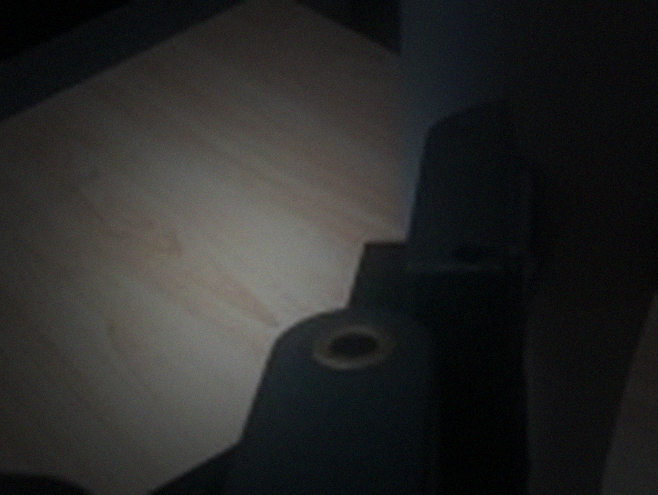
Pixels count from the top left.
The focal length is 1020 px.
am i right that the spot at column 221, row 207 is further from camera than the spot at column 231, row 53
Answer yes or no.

No

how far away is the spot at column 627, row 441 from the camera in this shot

Roughly 41.6 cm

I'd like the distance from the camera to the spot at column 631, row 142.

Roughly 8.1 cm

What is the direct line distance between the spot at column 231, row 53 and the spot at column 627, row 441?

Roughly 36.0 cm

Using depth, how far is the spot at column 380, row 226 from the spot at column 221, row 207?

Roughly 8.4 cm

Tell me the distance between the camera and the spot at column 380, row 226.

Roughly 52.2 cm

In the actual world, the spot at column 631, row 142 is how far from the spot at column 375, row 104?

Roughly 52.1 cm

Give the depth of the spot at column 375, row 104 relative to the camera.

Roughly 59.7 cm

